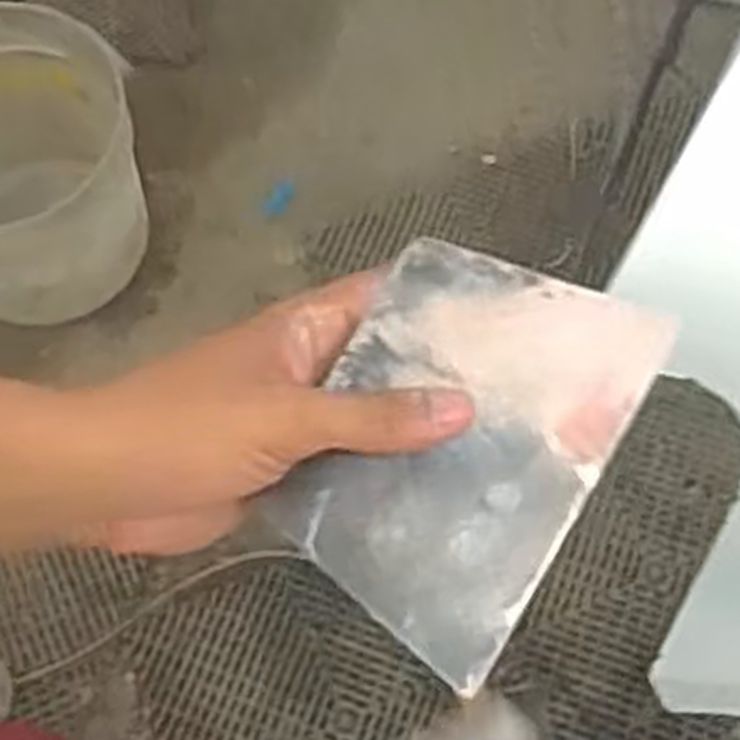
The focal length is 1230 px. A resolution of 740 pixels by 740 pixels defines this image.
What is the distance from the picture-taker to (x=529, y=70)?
176.2cm

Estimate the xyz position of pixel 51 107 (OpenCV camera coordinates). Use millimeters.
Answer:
(-416, -344, 1610)

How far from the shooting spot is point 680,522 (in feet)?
4.895

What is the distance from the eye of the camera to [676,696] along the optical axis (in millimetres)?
1101

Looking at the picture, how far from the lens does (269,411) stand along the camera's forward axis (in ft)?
1.339

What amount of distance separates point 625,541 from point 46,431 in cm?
119.1

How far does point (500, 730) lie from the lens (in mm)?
476

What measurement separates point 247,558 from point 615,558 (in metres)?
0.443

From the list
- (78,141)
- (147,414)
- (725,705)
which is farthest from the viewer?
(78,141)

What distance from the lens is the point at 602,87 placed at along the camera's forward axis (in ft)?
5.678

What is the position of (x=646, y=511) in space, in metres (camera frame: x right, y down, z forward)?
(0.339, 0.172, 1.510)

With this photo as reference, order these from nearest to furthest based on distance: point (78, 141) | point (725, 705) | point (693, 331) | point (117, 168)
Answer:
point (693, 331), point (725, 705), point (117, 168), point (78, 141)

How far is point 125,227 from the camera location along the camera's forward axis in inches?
56.54

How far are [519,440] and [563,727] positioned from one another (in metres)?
1.074

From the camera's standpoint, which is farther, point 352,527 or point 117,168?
point 117,168

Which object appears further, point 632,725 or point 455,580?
point 632,725

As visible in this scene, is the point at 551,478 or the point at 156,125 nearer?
the point at 551,478

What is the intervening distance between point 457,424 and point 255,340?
0.076 meters

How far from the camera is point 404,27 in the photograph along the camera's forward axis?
5.973 feet

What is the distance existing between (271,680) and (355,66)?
0.872 m

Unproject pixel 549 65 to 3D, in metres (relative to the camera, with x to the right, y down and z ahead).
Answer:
(0.262, -0.443, 1.767)

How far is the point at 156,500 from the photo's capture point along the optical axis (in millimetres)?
413

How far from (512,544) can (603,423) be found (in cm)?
5.3
